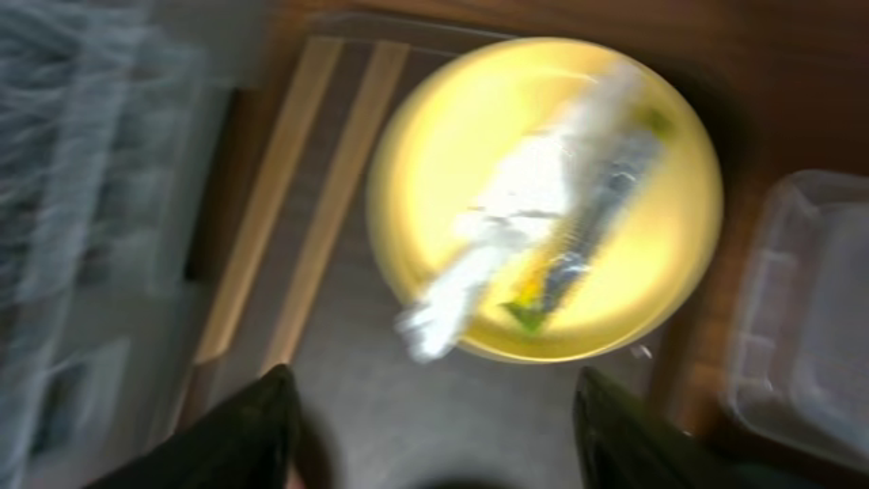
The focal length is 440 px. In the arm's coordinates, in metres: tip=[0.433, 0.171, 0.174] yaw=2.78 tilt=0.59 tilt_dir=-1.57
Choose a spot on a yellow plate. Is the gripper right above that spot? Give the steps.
Yellow plate: pixel (493, 95)
Where the gripper would land: (499, 337)
Offset right in the picture ≈ -0.001 m
Offset up in the picture ≈ 0.146 m
Picture right, in the arm's axes = (cos(yaw), sin(yaw)) = (cos(2.78), sin(2.78)) = (-0.935, 0.354)
Picture up, in the arm's axes = (-sin(yaw), cos(yaw)) = (-0.354, -0.935)
Move = offset right * picture right + offset up * picture up = -0.001 * (-0.935, 0.354) + 0.146 * (-0.354, -0.935) = (-0.051, -0.137) m
Target = tip + move = (0.433, 0.171) + (-0.051, -0.137) = (0.382, 0.034) m
Distance to move = sqrt((-0.051)^2 + (-0.137)^2) = 0.146 m
Lined up (within 0.02 m)? 0.146 >= 0.02, so no
